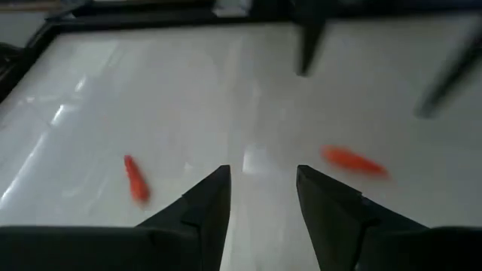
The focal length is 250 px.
Input: I need the approach-axis distance from the fingertips to the chili. In centimetres, please. No need to be exact. Digits only.
Output: 11
Input: Does the chili appear on the right-hand side relative to the gripper?
Output: no
